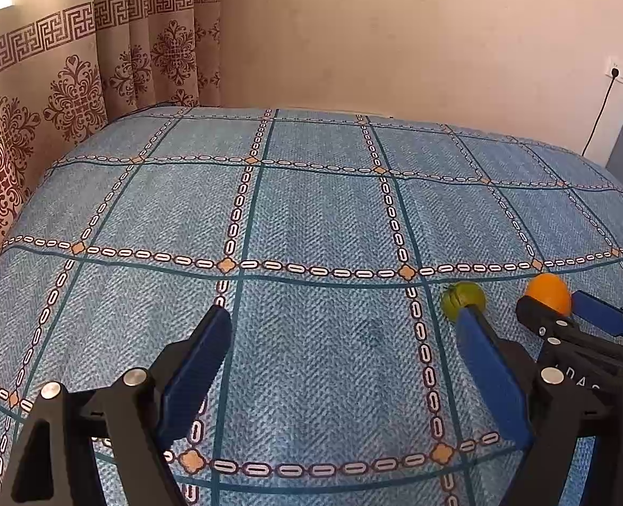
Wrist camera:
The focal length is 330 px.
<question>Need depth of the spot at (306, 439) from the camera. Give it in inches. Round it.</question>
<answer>It's 6 in away.</answer>
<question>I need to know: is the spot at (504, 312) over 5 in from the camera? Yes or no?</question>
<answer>yes</answer>
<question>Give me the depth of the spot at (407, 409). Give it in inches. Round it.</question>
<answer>Around 6 in.</answer>
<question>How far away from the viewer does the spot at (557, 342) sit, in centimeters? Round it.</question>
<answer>12 cm or so.</answer>
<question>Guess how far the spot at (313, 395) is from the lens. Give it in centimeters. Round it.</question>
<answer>Its depth is about 17 cm.</answer>
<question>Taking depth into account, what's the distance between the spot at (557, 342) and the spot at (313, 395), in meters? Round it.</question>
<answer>It comes to 0.13 m.</answer>
